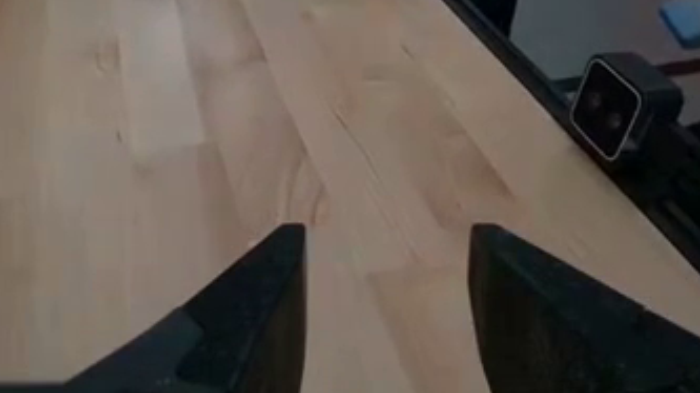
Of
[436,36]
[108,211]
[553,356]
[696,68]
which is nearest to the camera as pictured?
[553,356]

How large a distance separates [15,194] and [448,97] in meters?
0.250

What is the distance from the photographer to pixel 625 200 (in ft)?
1.169

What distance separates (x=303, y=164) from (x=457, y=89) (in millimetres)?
122

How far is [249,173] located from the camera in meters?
0.360

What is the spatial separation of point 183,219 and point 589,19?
2362 millimetres

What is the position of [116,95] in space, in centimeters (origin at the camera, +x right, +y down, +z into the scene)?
(-14.2, -6.2, 40.8)

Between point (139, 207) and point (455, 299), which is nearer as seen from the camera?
point (455, 299)

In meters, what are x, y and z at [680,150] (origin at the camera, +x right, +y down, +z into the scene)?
(0.160, -0.023, 0.332)

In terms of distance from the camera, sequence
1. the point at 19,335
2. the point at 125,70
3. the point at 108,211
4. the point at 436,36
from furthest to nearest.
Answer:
the point at 436,36, the point at 125,70, the point at 108,211, the point at 19,335

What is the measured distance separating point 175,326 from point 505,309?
0.142 feet

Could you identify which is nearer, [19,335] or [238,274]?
[238,274]

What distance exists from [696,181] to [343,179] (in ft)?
0.567

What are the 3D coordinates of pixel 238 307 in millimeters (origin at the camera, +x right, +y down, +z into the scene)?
(-12, 12, 76)

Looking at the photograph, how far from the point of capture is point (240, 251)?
319mm

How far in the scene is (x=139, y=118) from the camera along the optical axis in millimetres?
392

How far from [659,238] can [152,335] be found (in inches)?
12.44

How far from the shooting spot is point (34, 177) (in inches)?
13.75

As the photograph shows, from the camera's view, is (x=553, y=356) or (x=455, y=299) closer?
(x=553, y=356)

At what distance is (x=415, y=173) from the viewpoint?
0.365 metres

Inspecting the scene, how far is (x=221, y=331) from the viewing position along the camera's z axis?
0.233ft

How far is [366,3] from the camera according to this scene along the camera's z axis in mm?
512

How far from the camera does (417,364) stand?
0.279 metres
